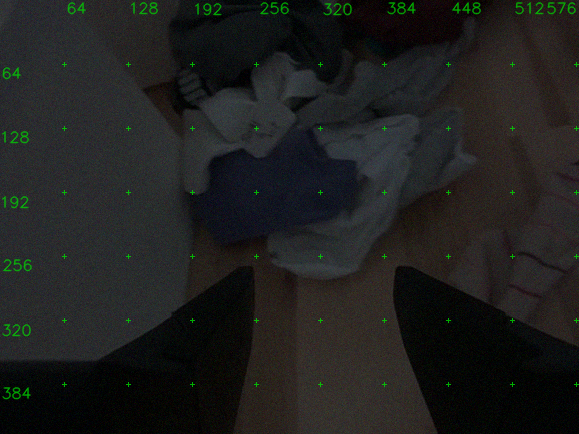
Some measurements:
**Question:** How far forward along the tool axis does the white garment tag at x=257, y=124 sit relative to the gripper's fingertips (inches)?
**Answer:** 10 inches

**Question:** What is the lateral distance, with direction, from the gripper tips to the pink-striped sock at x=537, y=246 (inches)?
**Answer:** right 6 inches

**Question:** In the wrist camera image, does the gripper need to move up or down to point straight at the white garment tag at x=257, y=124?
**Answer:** up

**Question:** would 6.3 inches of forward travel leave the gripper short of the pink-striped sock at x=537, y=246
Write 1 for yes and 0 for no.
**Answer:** 0

